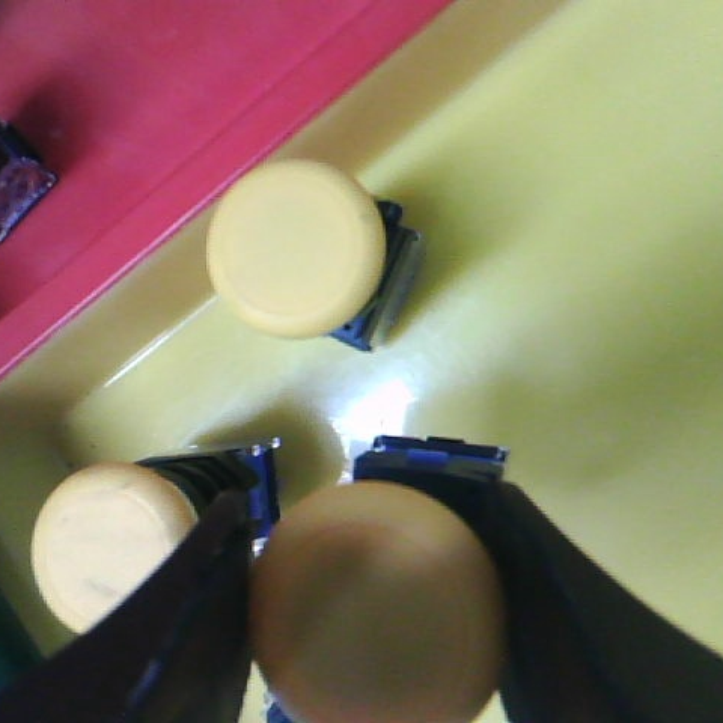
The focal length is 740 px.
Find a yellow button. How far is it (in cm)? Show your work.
Location: (297, 237)
Opposite edges: (207, 248), (384, 248)
Size in the image = 384 − 207 = 177 px
Physical size ≈ 3.9 cm
Depth = focal length × physical size ÷ size in the image = 740 × 3.9 ÷ 177 = 16.3 cm
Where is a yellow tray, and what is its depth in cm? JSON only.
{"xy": [618, 172], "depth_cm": 21.5}
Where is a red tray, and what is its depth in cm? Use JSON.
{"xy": [149, 101], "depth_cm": 24.6}
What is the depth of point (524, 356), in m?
0.221
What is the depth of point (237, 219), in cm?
15.8
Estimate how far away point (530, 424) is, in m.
0.220
